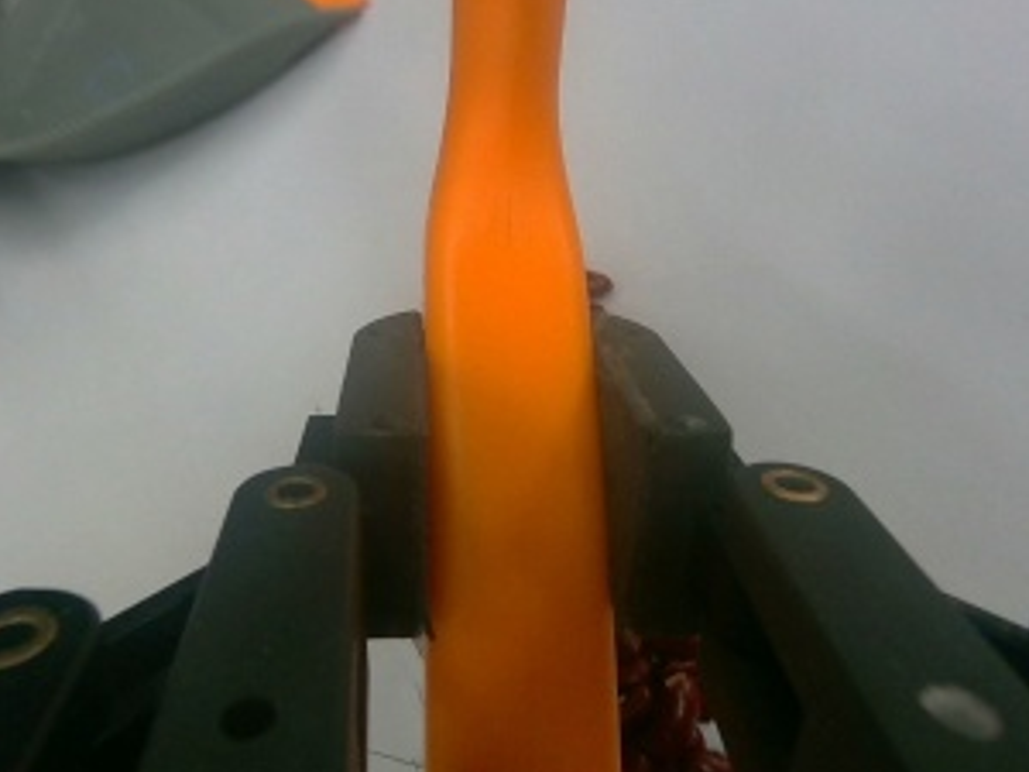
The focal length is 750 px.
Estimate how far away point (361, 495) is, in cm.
7.9
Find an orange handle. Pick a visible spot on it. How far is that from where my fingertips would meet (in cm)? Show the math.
Where the fingertips would meet: at (503, 441), depth ~ 11.2 cm
Orange handle: at (519, 660), depth ~ 8.4 cm
Forward = object depth - fingertip depth = 8.4 - 11.2 = -2.8 cm
Right of the fingertips ~ 0.0 cm
Down from the fingertips ~ 2.3 cm
Total distance = sqrt(forward**2 + right**2 + down**2) = sqrt((-2.8)**2 + 0.0**2 + 2.3**2) = 3.6 cm
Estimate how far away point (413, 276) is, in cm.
21.1
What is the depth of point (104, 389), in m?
0.23
